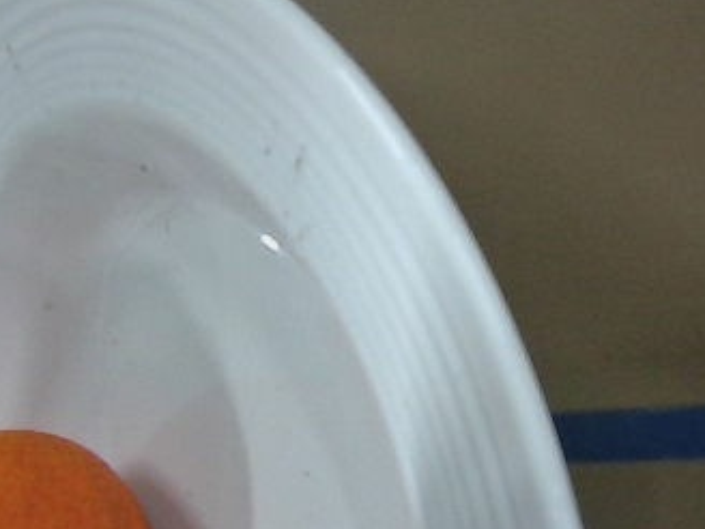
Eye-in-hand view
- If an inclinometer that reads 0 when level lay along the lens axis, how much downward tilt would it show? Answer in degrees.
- 56°
